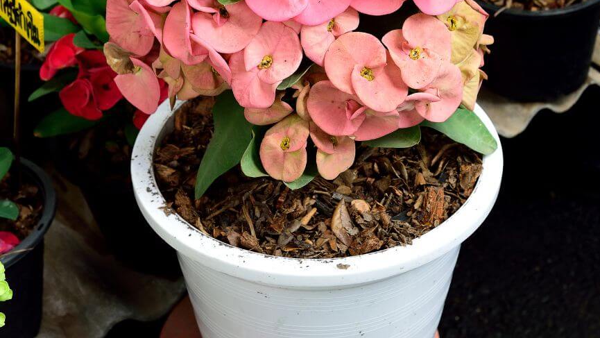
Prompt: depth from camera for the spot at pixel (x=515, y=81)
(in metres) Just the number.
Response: 1.043

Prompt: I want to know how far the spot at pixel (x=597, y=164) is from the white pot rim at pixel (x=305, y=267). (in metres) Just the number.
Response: 0.579

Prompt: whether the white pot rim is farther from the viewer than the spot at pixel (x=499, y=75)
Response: nope

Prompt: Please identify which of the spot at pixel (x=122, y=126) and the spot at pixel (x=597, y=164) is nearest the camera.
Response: spot at pixel (x=122, y=126)

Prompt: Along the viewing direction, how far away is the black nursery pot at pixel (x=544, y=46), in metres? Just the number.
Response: 1.016

